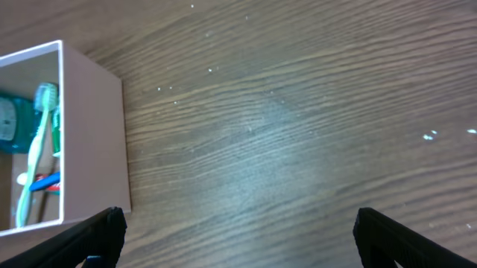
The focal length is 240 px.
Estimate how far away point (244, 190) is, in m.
0.28
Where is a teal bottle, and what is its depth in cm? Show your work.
Pixel: (20, 116)
Edge pixels: (20, 97), (20, 152)
Size in pixels = 152 − 97 = 55 px
Physical size ≈ 7.8 cm
Depth = focal length × physical size / size in pixels = 240 × 7.8 / 55 = 34.0 cm
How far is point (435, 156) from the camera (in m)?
0.26
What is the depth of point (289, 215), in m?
0.27
